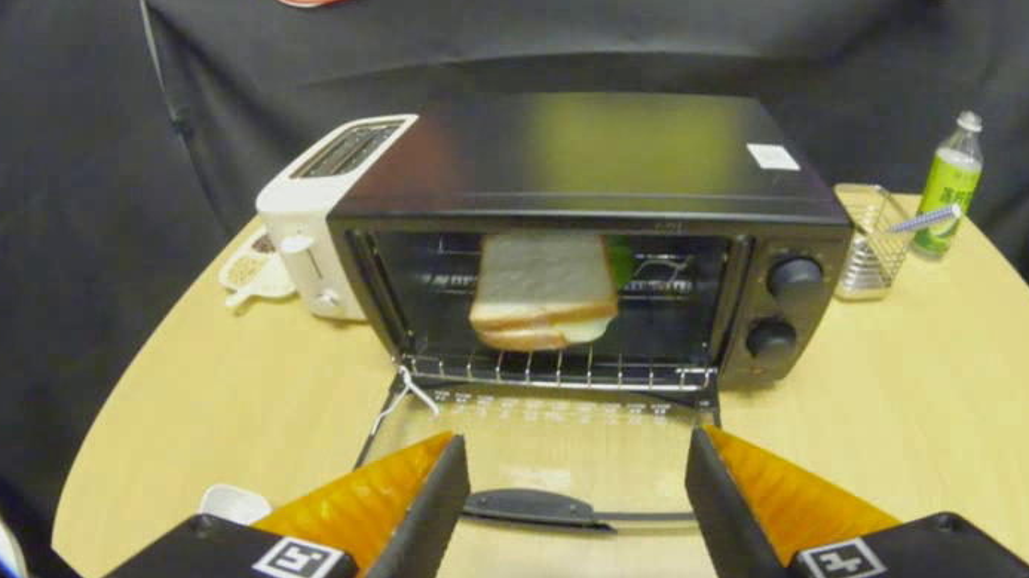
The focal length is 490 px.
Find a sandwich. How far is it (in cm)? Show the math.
Location: (547, 274)
Edge pixels: (475, 291), (615, 291)
Size in pixels = 615 - 475 = 140 px
Actual size ~ 9.2 cm
Distance from the camera = focal length * actual size / size in pixels = 490 * 9.2 / 140 = 32.2 cm
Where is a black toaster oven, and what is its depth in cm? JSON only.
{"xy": [527, 184], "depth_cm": 27.1}
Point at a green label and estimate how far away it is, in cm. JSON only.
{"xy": [949, 182], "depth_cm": 41.3}
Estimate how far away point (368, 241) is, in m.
0.291
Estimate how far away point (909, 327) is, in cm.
37.6
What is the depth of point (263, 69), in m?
0.619
